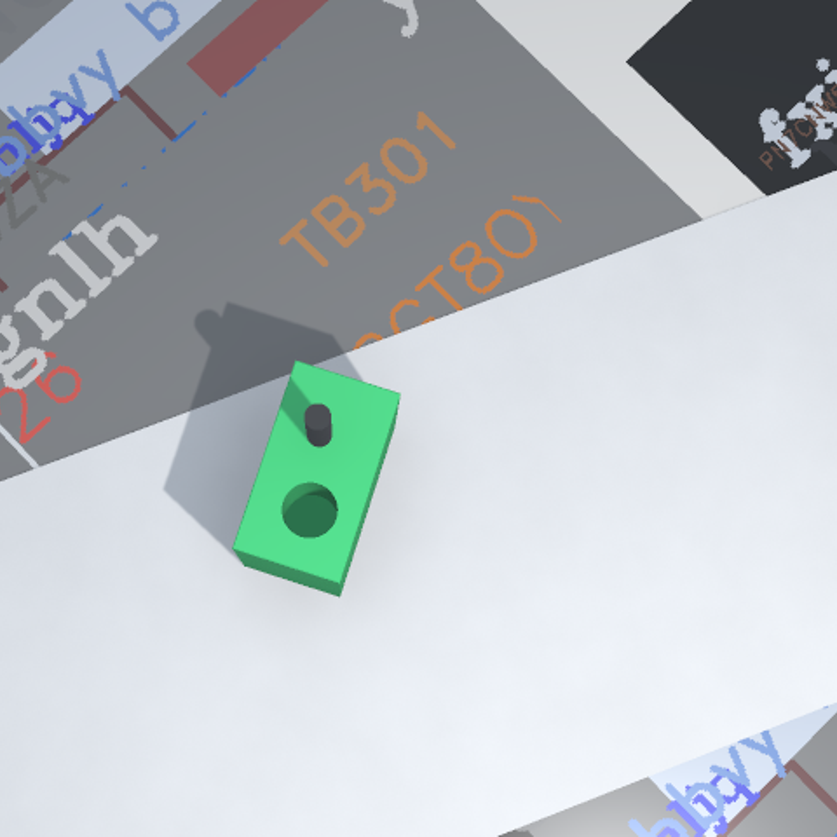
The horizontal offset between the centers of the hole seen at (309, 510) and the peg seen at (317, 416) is 3 centimeters.
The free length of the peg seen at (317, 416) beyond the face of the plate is 4 centimeters.
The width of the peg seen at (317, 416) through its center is 1 centimeter.
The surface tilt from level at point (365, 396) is 0 degrees.
